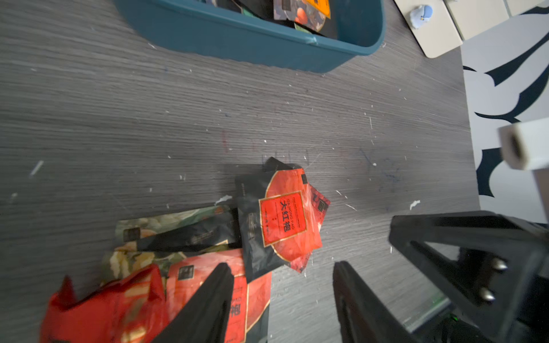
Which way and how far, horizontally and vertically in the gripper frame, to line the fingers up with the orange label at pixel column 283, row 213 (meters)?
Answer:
right by 0.005 meters; down by 0.026 meters
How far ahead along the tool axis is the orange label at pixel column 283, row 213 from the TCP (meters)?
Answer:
0.075 meters
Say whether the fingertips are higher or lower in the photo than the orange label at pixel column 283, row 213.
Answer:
lower
